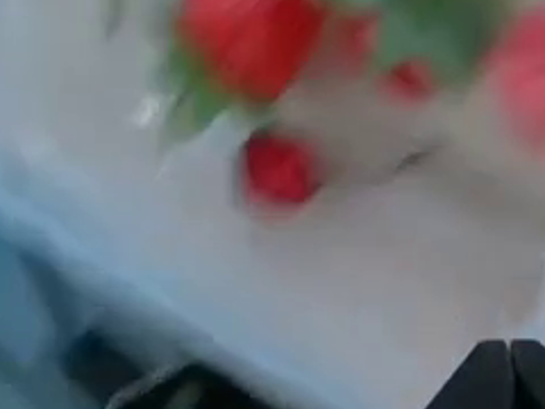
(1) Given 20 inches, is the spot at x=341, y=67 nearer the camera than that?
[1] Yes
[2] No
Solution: [1]
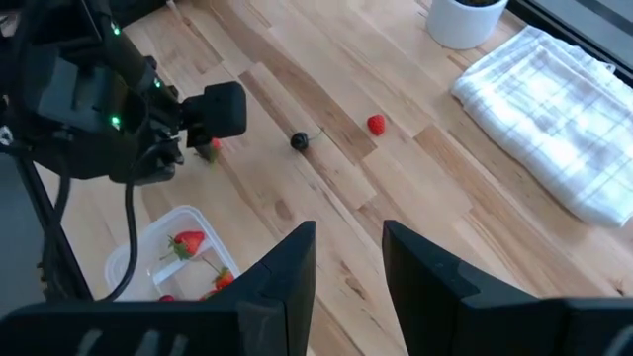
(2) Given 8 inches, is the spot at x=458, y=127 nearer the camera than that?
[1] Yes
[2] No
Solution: [2]
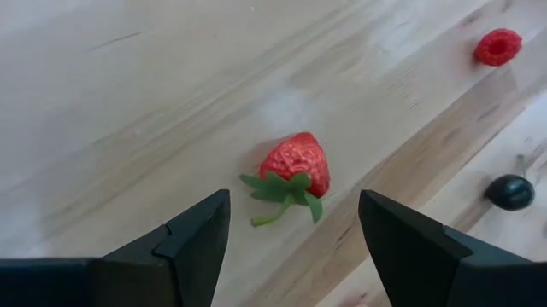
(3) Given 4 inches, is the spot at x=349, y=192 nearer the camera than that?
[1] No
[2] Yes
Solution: [1]
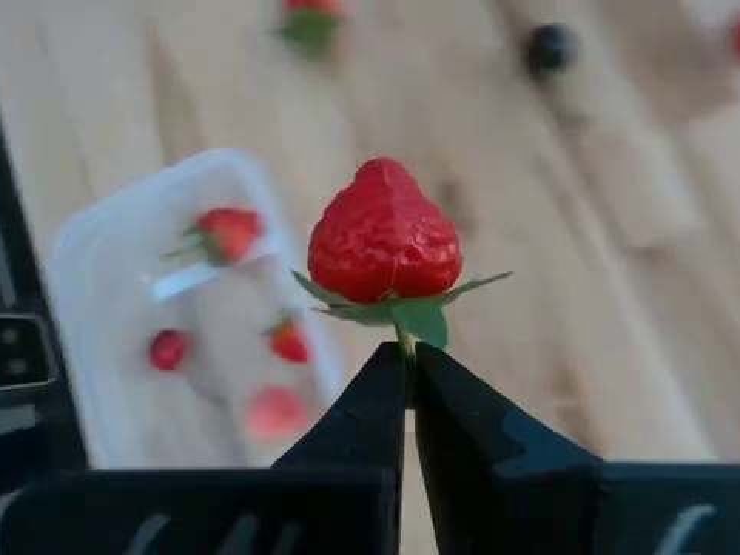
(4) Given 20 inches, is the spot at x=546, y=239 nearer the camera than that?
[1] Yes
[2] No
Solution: [1]
